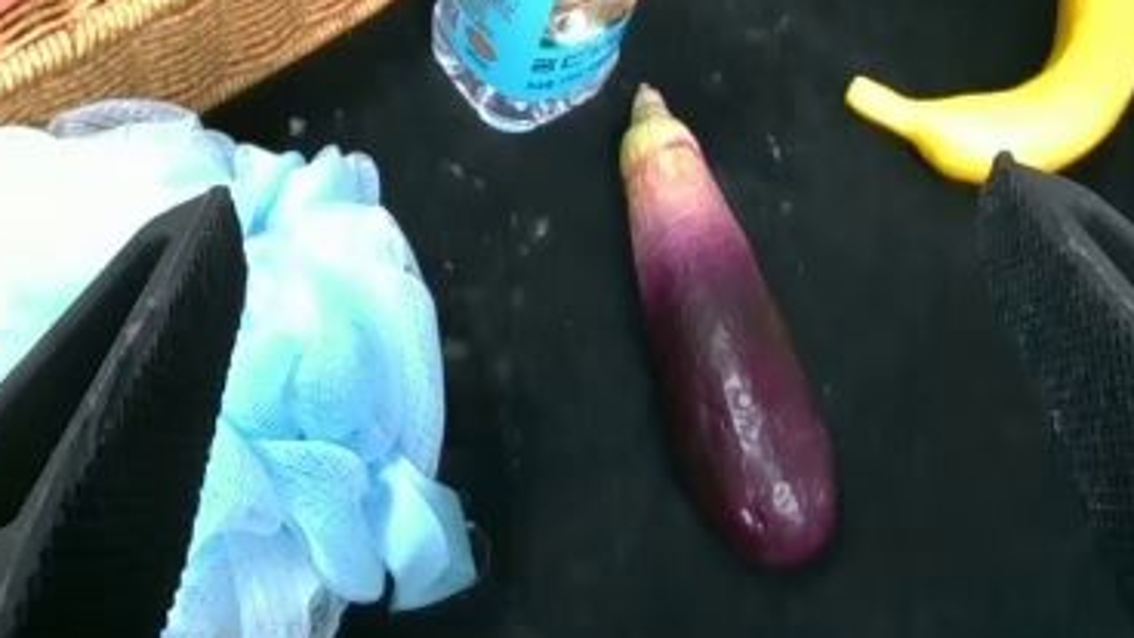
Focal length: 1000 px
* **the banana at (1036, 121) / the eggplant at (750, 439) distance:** 19 cm
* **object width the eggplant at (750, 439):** 4 cm
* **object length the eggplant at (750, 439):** 17 cm
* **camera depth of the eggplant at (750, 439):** 29 cm
